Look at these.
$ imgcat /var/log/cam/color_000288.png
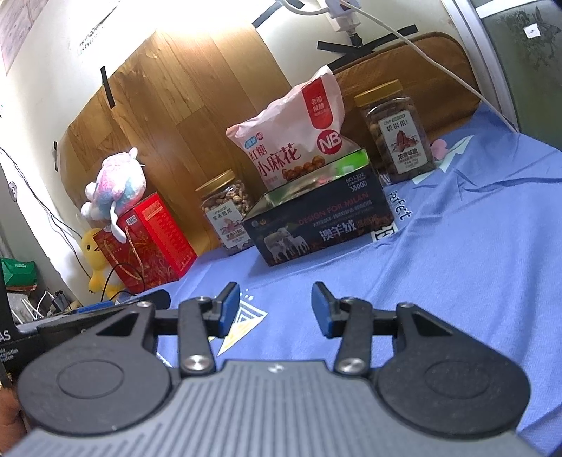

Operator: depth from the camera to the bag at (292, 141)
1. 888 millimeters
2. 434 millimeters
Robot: 2. 434 millimeters
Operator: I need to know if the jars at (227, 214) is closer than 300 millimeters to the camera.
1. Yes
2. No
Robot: 2. No
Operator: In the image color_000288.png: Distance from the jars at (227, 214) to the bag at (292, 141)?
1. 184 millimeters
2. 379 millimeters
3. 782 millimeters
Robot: 1. 184 millimeters
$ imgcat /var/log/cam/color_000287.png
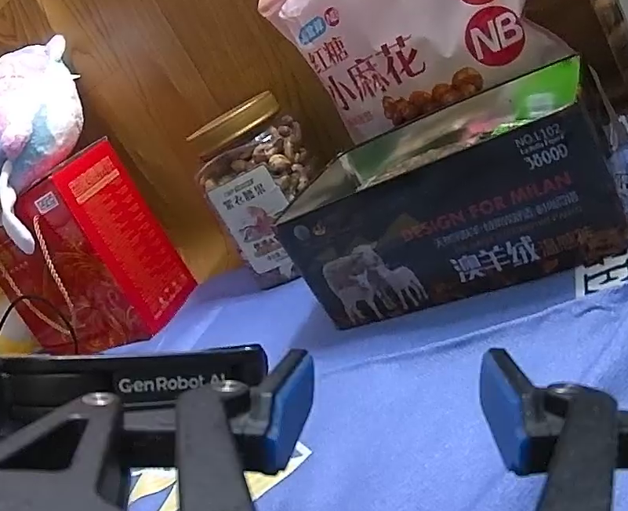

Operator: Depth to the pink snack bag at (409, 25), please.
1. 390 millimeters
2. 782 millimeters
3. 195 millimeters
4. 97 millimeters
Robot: 1. 390 millimeters
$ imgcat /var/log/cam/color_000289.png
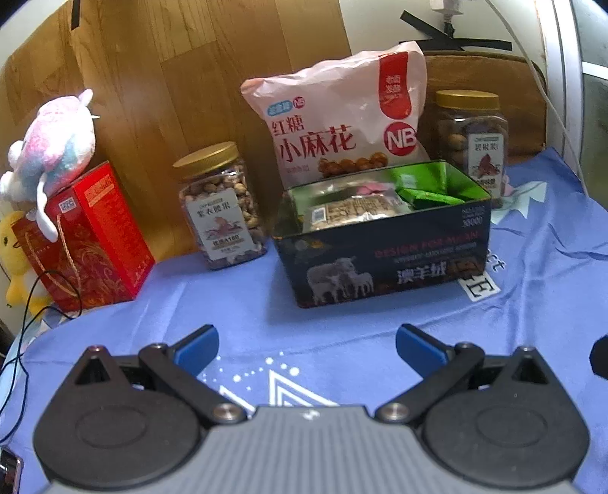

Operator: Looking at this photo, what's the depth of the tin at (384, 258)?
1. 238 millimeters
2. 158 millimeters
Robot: 1. 238 millimeters
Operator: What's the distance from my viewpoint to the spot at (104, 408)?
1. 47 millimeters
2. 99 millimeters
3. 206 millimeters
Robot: 1. 47 millimeters
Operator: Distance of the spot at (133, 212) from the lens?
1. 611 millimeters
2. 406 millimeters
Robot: 2. 406 millimeters
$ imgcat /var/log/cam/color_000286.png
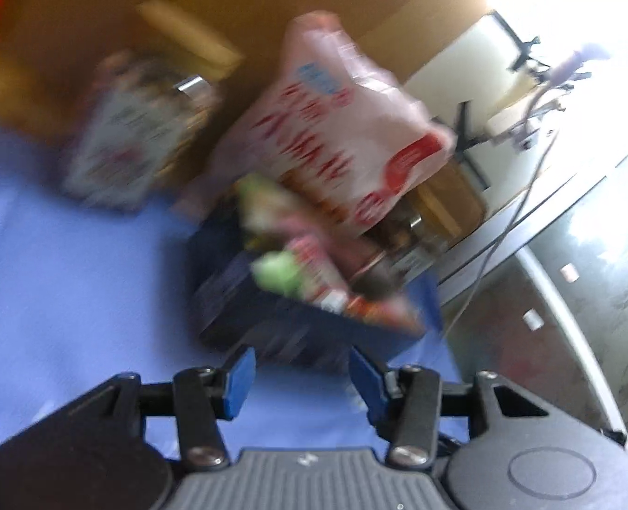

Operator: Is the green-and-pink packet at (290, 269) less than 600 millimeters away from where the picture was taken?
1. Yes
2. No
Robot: 1. Yes
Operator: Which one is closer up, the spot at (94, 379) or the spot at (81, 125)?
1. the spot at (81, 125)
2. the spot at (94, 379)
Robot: 2. the spot at (94, 379)
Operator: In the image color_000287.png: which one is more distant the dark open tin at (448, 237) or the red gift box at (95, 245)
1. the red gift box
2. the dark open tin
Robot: 1. the red gift box
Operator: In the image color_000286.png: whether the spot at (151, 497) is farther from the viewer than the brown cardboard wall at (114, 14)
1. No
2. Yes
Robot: 1. No
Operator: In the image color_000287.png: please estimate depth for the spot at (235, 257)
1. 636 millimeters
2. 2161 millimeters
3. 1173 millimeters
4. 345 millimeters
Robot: 1. 636 millimeters
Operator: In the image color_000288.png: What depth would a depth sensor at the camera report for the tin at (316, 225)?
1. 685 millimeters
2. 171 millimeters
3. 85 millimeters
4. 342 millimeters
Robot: 4. 342 millimeters
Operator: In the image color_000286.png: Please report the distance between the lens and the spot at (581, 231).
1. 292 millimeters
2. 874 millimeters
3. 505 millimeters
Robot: 3. 505 millimeters
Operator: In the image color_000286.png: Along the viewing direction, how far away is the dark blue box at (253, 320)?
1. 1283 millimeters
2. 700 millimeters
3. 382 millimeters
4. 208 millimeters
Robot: 4. 208 millimeters
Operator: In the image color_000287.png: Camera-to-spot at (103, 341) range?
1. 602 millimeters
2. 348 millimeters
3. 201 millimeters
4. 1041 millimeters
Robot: 1. 602 millimeters
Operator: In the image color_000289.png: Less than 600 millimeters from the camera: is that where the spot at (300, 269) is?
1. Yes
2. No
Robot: 1. Yes
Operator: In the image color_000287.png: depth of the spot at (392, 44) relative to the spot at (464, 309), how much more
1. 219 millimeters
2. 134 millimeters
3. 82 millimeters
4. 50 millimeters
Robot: 3. 82 millimeters
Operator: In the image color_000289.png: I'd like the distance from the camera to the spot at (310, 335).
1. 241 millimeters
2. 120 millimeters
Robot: 1. 241 millimeters
